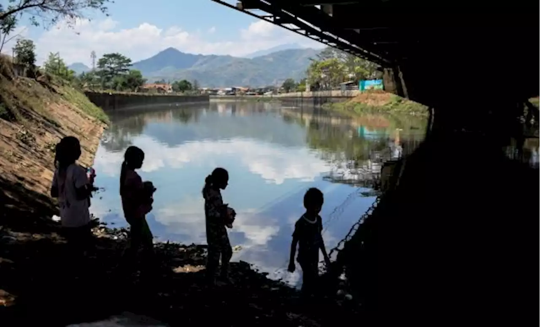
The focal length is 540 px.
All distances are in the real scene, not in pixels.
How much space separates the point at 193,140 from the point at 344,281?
28576 millimetres

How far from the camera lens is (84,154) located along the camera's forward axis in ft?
71.8

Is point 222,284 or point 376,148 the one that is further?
point 376,148

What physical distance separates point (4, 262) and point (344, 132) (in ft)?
122

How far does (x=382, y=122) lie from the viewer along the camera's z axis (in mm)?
53531

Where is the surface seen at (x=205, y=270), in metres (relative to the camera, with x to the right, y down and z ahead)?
(-0.91, 1.50, 7.55)

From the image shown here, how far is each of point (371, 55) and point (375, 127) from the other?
88.1 feet

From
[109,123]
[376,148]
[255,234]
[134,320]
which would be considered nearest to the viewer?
[134,320]

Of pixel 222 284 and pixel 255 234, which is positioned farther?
pixel 255 234

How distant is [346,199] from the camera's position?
54.3 feet

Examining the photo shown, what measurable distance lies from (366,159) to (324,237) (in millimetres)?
15269

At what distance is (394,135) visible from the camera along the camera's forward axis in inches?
1519

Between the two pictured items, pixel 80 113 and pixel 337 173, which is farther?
pixel 80 113

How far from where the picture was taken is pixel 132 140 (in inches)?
1371

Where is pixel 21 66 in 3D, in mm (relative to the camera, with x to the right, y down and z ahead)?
(-13699, -5342, 29547)

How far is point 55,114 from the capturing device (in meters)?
27.2

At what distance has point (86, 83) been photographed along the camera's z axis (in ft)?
244

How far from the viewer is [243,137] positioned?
3903 centimetres

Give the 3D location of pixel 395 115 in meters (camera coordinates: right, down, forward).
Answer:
(15.84, -6.09, 67.56)

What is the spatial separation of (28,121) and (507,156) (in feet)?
69.4

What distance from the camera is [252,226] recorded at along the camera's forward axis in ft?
42.3

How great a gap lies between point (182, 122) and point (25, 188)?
44549 millimetres

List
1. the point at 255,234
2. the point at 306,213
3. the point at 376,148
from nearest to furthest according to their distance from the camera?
the point at 306,213
the point at 255,234
the point at 376,148
